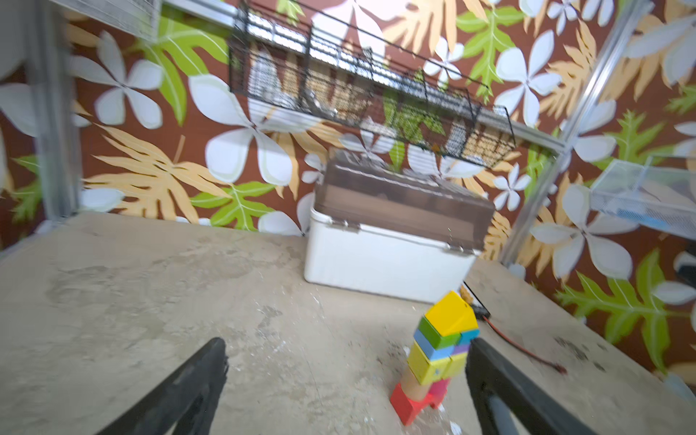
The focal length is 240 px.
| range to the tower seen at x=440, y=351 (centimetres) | 25.1 |
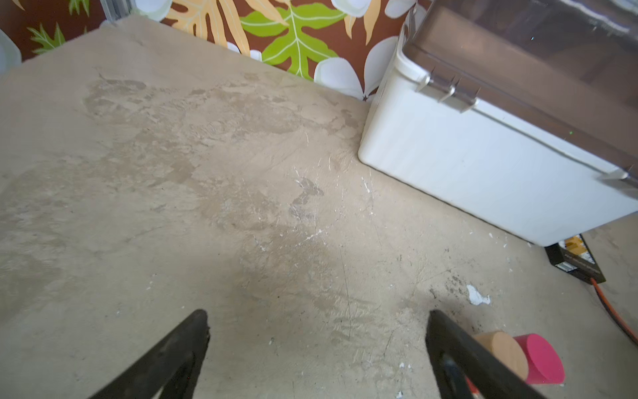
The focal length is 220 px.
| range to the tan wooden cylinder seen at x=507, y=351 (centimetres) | 16.2 |
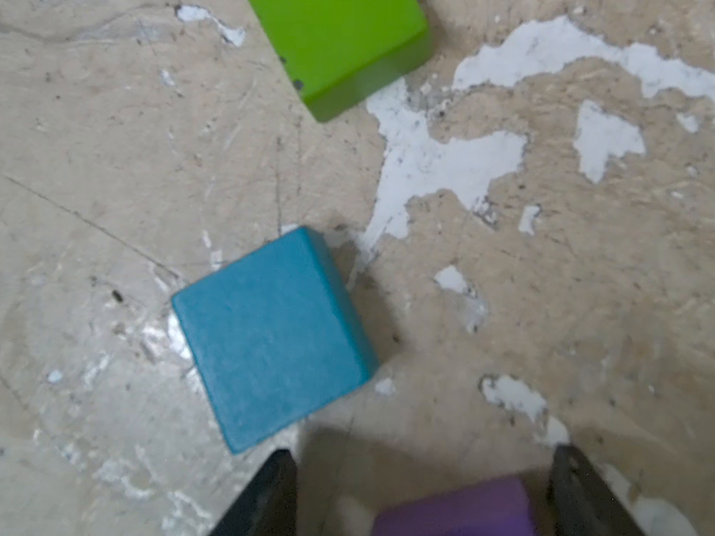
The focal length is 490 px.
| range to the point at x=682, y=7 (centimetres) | 9.7 |
